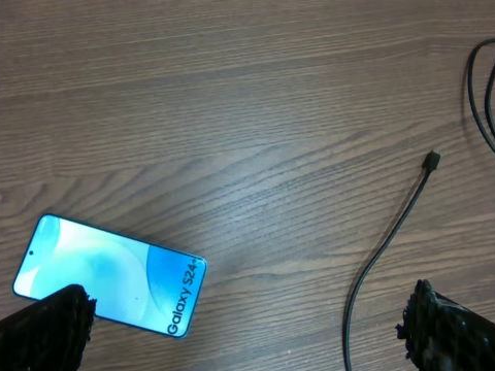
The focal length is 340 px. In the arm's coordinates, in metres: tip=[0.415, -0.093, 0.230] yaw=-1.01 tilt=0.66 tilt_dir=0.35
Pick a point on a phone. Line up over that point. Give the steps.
Phone: pixel (141, 277)
Going straight down, the gripper lands at: (212, 265)
Error right in the picture ≈ -0.064 m
Error up in the picture ≈ -0.012 m
Picture right, in the arm's axes = (cos(yaw), sin(yaw)) = (cos(-1.01), sin(-1.01)) = (0.532, -0.847)
Picture up, in the arm's axes = (-sin(yaw), cos(yaw)) = (0.847, 0.532)
Move = error right × picture right + error up × picture up = -0.064 × (0.532, -0.847) + (-0.012) × (0.847, 0.532) = (-0.044, 0.048) m
Target = tip + move = (0.415, -0.093) + (-0.044, 0.048) = (0.371, -0.045) m
Length of the move = √((-0.044)² + 0.048²) = 0.065 m
Lined up to begin with (within 0.02 m)? 0.065 ≥ 0.02, so no
